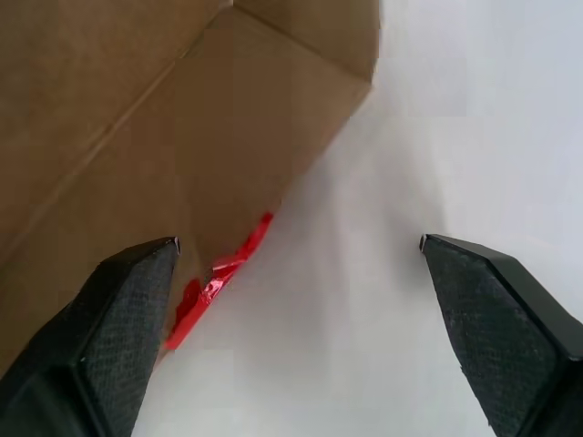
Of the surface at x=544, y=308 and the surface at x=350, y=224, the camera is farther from the surface at x=350, y=224.
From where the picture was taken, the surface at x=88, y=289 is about 0.068 m away.
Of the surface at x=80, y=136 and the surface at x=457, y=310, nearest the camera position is the surface at x=457, y=310.
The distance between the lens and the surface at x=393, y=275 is 0.109 m.
